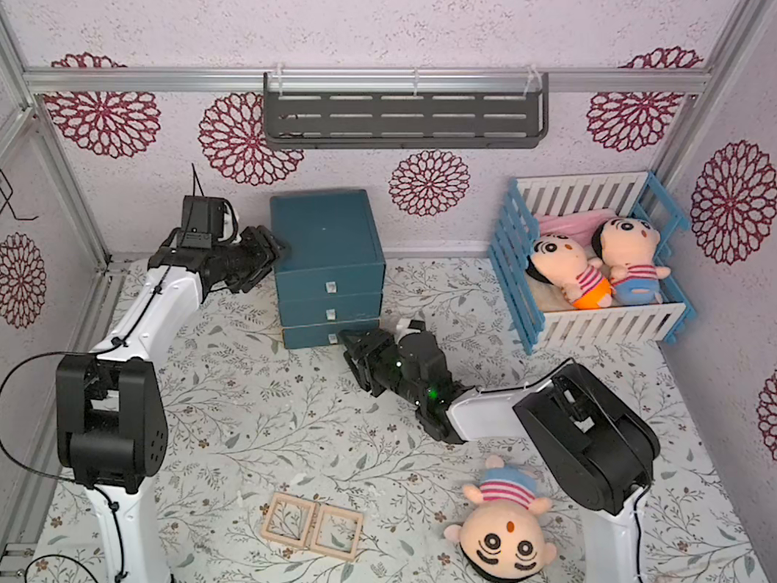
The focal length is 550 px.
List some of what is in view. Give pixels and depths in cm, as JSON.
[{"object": "teal drawer cabinet", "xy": [332, 275], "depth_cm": 93.9}, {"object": "blue white toy crib", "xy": [641, 194], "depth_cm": 114.0}, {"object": "plush doll orange pants", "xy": [597, 295], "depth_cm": 103.6}, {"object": "plush doll striped hat", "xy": [501, 537], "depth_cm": 76.3}, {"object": "plush doll blue pants", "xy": [627, 246], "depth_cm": 103.9}, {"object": "pink crib blanket", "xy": [582, 224], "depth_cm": 114.0}]
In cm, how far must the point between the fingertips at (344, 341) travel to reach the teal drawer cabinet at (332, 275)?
12.0
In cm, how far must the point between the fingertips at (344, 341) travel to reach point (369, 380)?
10.2
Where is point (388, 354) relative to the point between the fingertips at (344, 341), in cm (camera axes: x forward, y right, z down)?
-8.4, 7.1, 1.5
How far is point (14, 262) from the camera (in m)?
0.958
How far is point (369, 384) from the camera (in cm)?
90.2
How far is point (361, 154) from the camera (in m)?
1.105
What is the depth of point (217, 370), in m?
1.052
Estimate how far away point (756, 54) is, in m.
0.887
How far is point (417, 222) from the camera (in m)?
1.241
